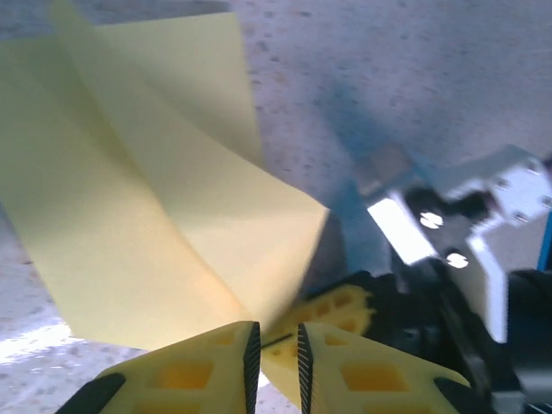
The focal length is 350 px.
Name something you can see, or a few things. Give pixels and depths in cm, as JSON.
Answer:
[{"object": "paper", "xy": [166, 216], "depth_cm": 13.7}]

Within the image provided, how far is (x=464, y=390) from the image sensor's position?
0.188 ft

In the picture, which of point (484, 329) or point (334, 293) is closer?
point (484, 329)

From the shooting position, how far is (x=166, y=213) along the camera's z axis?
0.135m

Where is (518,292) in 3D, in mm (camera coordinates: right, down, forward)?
(107, 38, 154)

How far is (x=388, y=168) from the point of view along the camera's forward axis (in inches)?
5.47

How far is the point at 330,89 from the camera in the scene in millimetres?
176

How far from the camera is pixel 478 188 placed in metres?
0.114

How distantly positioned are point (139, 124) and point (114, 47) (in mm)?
25

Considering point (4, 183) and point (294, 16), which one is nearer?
point (4, 183)

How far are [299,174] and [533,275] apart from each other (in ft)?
0.389

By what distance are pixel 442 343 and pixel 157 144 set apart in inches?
5.41

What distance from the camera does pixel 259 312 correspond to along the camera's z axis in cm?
17.2

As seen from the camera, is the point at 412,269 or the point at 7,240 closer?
the point at 7,240

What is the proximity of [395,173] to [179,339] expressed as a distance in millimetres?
114

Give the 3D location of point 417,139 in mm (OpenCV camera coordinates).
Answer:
(95, -45, 235)

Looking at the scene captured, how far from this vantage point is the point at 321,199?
190 mm

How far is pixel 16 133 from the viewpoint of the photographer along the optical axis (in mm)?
102
